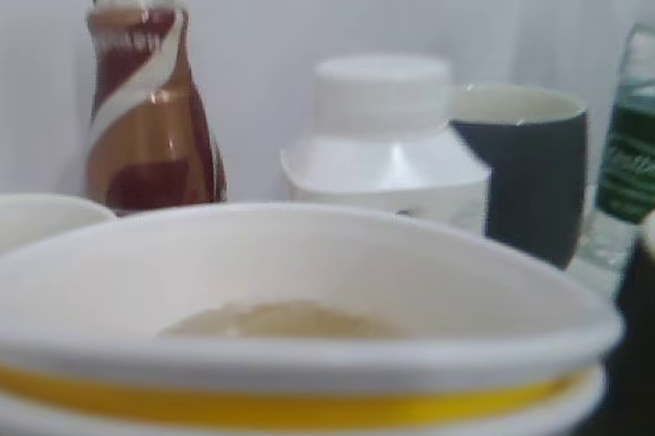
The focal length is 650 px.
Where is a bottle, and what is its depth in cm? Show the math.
Location: (153, 154)
Endpoints: (94, 108), (203, 108)
Span in the image = 203 - 94 = 109 px
Real span ≈ 4.1 cm
Distance from the camera = focal length · real span / span in the image = 650 · 4.1 / 109 = 24.4 cm
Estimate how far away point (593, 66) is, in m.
0.416
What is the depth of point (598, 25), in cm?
40.5
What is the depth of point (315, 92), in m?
0.187
